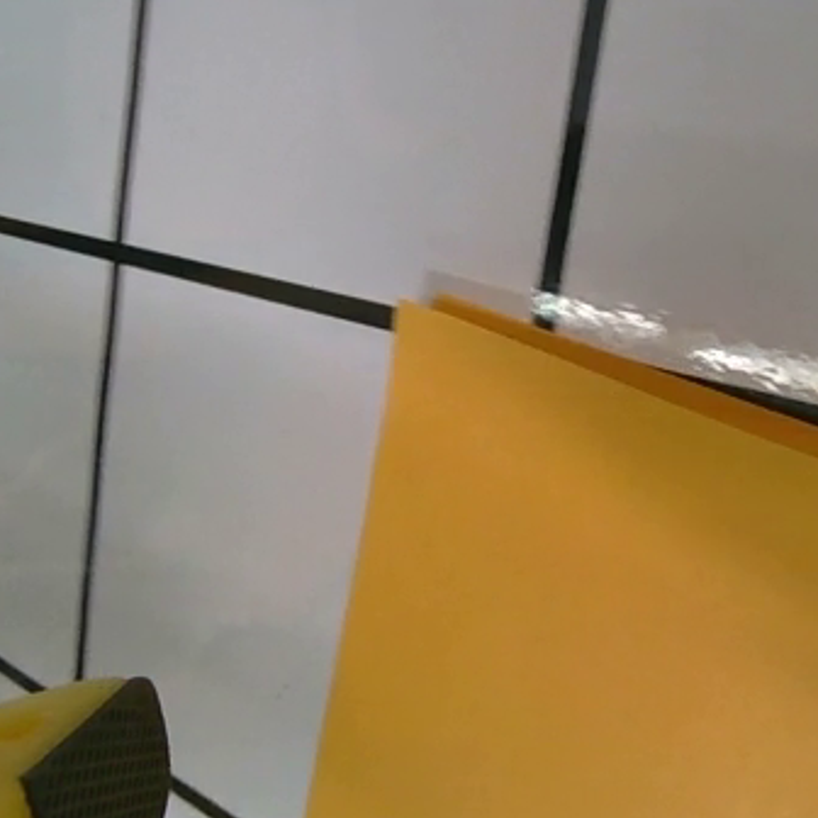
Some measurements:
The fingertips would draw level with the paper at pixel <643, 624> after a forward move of 0.03 m.
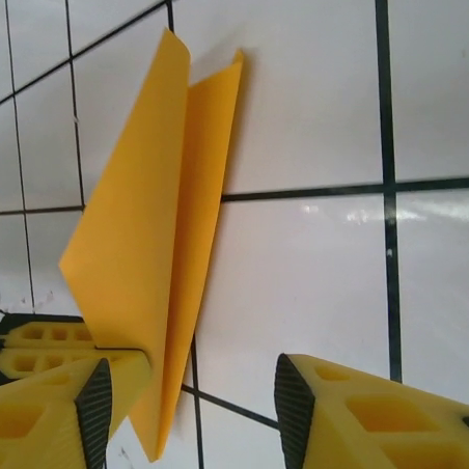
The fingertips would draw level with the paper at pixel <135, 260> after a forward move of 0.07 m.
